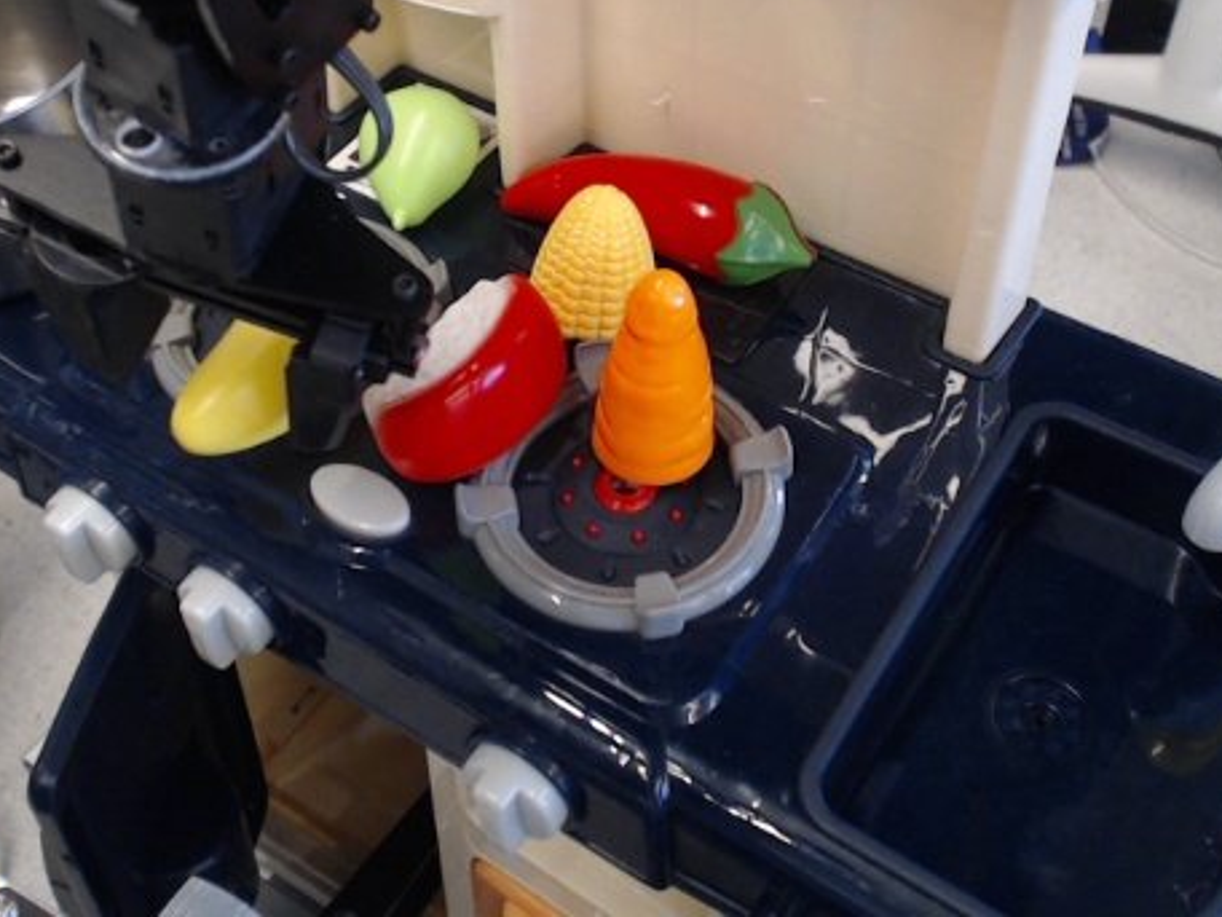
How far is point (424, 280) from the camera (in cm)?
35.0
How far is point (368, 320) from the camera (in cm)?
35.5
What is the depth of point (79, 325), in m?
0.375
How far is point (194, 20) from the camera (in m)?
0.279
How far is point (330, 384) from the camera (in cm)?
36.0
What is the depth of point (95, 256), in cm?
36.3
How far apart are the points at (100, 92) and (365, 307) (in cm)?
7.0
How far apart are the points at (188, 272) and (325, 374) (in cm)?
3.7
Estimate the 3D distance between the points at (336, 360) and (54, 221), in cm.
7.0
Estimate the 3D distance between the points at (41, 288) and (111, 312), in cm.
2.1
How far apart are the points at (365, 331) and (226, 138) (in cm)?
6.5
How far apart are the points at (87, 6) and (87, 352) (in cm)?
12.5
